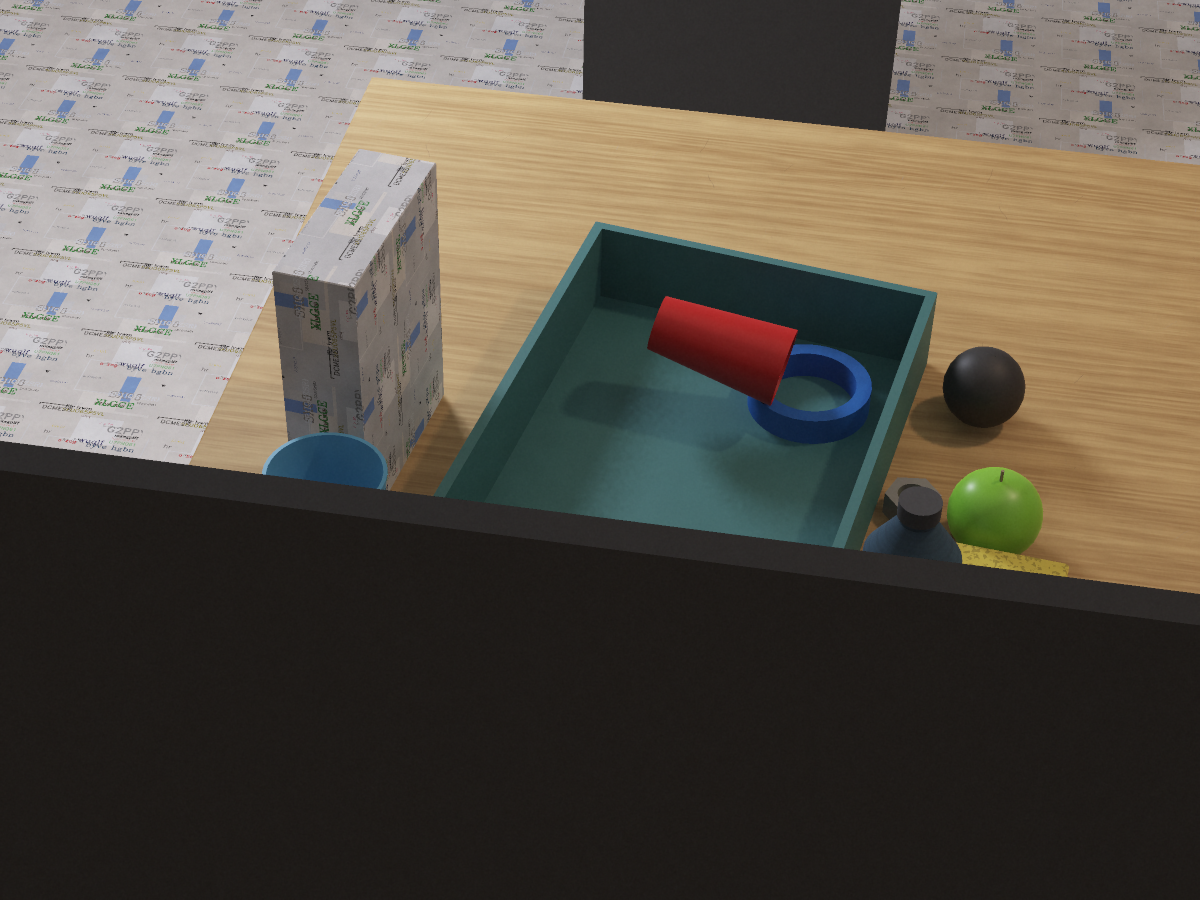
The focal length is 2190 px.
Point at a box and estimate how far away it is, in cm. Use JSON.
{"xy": [365, 309], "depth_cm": 158.4}
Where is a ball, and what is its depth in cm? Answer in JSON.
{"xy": [984, 387], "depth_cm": 176.1}
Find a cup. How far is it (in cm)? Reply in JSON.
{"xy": [724, 346], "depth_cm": 174.4}
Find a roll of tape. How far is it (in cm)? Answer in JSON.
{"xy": [818, 421], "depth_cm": 176.7}
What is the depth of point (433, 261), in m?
1.720
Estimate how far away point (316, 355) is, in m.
1.603
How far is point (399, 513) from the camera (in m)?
0.999
